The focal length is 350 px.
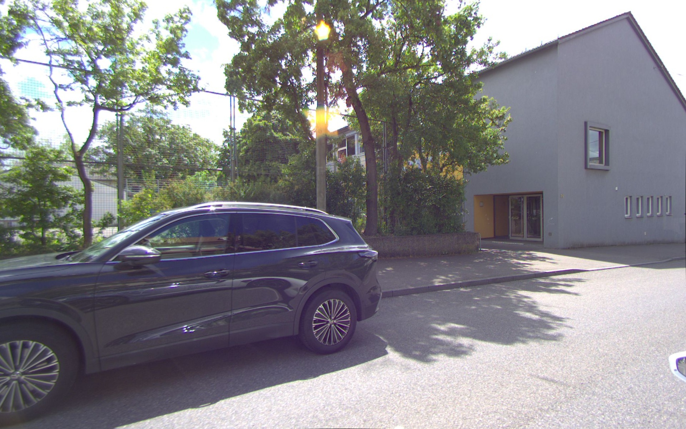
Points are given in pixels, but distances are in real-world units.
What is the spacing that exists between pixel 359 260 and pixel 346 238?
0.31 metres

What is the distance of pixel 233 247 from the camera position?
3.61 m

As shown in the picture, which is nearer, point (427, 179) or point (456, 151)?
point (456, 151)

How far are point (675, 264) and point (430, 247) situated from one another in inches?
337

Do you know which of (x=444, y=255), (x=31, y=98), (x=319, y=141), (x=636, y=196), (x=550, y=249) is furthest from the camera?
(x=636, y=196)

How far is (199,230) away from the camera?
429 centimetres

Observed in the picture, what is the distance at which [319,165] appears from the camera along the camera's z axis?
1007 centimetres

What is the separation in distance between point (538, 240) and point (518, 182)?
319cm

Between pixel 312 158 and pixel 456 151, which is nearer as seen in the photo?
pixel 312 158

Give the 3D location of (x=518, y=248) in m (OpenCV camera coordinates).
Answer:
(7.74, 1.36, 15.71)

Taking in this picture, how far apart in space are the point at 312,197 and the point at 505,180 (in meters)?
13.3

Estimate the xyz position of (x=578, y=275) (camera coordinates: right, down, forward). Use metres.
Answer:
(6.48, 1.55, 9.80)

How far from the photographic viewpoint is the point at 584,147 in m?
18.6

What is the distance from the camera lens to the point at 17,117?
7.70 m

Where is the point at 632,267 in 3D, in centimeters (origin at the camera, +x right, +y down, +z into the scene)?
(943, 158, 1155)

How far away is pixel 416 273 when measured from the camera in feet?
29.1

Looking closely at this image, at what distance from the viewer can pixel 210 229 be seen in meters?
4.38

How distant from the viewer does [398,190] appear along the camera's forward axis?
497 inches

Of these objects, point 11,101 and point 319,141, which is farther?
point 319,141

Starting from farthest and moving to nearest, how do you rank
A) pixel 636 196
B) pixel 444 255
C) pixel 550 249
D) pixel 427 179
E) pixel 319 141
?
pixel 636 196
pixel 550 249
pixel 427 179
pixel 444 255
pixel 319 141

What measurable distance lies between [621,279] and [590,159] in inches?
532

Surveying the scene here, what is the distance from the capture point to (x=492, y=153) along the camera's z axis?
53.2ft

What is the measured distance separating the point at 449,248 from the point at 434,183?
247 cm
